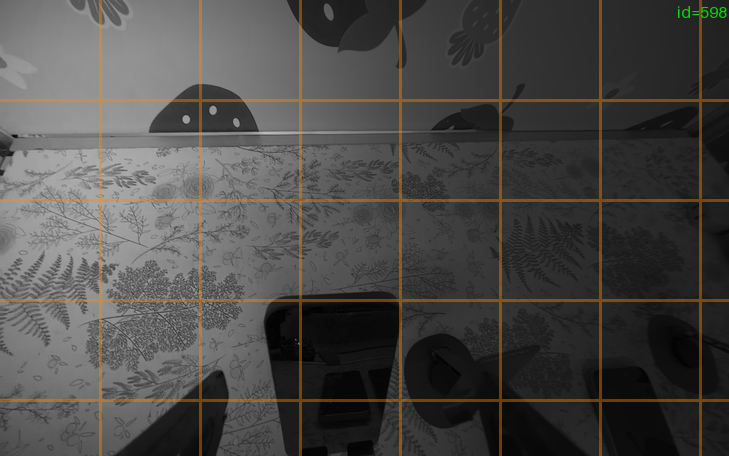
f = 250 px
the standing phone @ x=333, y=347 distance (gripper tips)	47 mm.
